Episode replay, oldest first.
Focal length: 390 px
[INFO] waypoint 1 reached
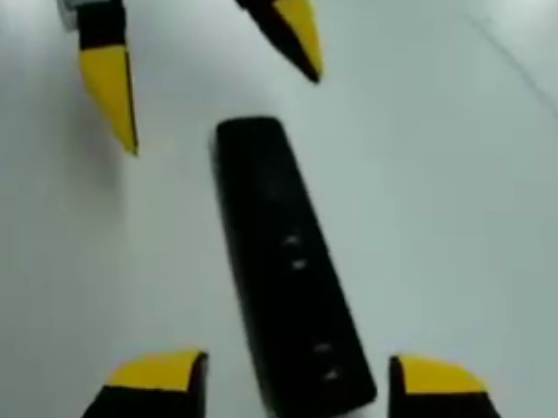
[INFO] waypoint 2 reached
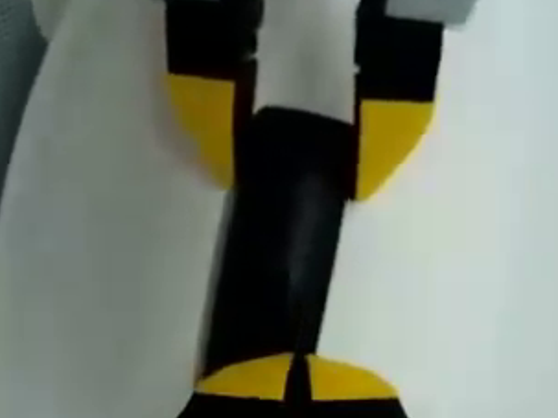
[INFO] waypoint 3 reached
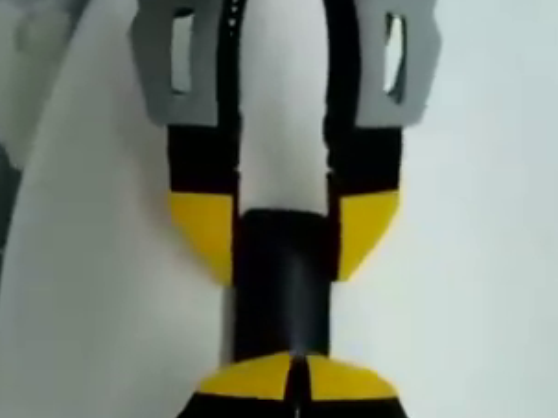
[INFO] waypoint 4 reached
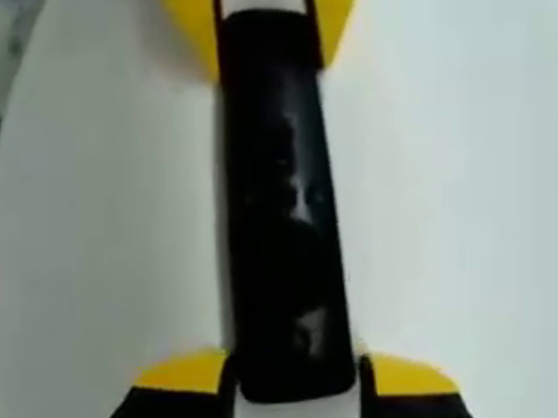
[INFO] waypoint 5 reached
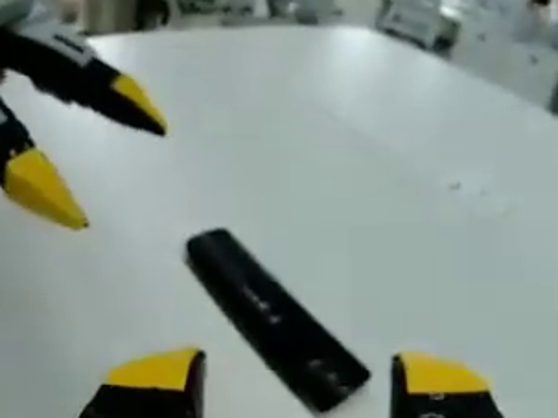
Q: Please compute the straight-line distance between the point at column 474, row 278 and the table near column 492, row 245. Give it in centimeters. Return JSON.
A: {"value_cm": 5.9}
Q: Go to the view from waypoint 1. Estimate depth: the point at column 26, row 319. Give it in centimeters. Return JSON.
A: {"value_cm": 14.0}
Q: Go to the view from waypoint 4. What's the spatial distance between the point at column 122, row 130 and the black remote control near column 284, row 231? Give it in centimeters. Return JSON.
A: {"value_cm": 8.1}
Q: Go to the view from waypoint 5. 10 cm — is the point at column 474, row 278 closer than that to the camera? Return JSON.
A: {"value": false}
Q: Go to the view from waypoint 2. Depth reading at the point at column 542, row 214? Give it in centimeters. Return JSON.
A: {"value_cm": 13.7}
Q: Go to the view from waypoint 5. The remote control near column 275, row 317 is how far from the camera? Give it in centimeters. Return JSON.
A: {"value_cm": 22.4}
